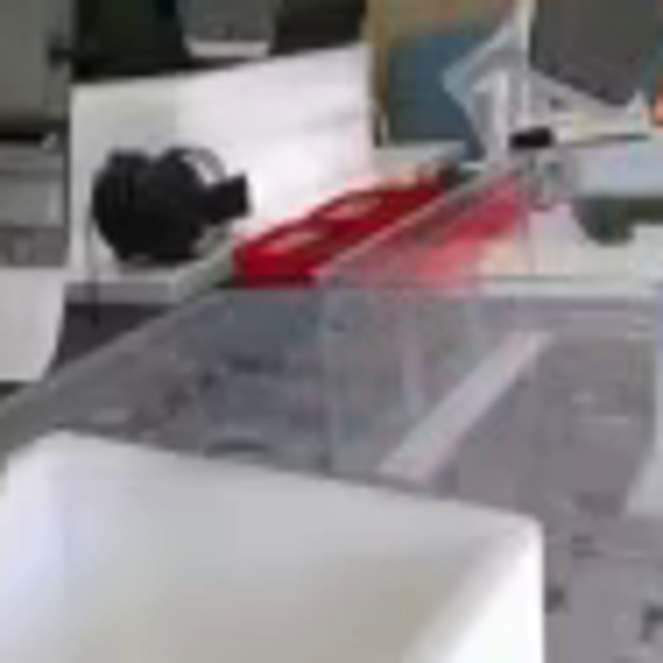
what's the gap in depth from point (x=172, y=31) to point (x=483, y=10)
Looks like 1.8 metres.
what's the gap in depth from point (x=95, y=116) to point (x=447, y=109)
Looks like 1.6 metres.
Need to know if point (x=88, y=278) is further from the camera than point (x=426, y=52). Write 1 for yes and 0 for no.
0
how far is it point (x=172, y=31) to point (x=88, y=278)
About 0.3 metres apart.
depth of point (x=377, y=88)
3.1 metres or so.
